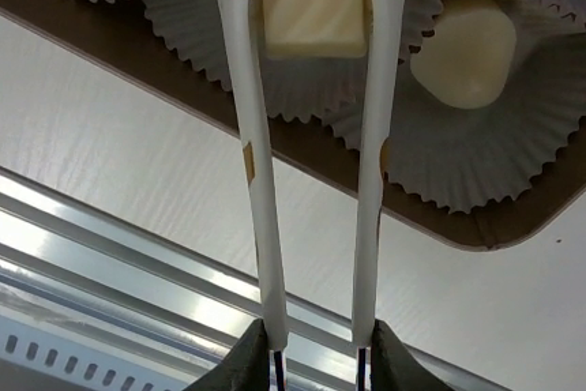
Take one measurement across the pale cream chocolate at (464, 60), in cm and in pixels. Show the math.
Actual size ≈ 3.2 cm
Endpoints: (441, 101), (496, 6)
Apparent size = sqrt((496 - 441)^2 + (101 - 6)^2) = 110 px
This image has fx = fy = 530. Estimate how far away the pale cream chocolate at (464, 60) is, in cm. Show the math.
Distance from the camera = focal length * actual size / apparent size = 530 * 3.2 / 110 = 15.4 cm
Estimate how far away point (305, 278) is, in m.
0.249
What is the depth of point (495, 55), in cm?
15.8
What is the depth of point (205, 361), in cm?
28.6
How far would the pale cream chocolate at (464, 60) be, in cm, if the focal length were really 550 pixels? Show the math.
Distance from the camera = focal length * actual size / apparent size = 550 * 3.2 / 110 = 16.0 cm
